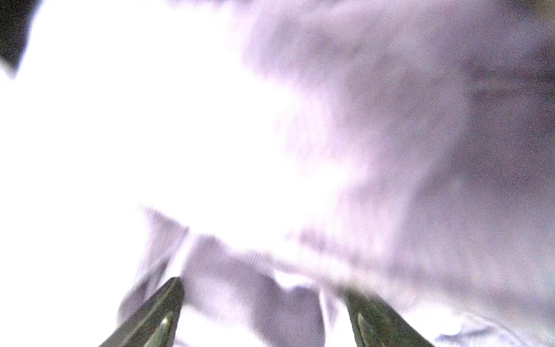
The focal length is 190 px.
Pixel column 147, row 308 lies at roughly 0.07 m from the camera.
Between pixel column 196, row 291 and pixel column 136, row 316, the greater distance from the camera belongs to pixel column 196, row 291.
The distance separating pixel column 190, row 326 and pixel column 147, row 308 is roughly 0.06 m.
